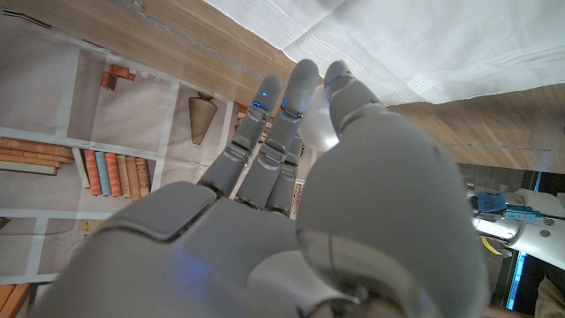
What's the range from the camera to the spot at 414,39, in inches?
7.5
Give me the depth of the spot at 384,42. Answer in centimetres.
20.5
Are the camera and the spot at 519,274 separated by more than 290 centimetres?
No
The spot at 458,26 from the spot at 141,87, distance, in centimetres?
61.0
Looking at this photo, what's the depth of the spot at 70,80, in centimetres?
43.3
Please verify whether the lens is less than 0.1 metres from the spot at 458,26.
No
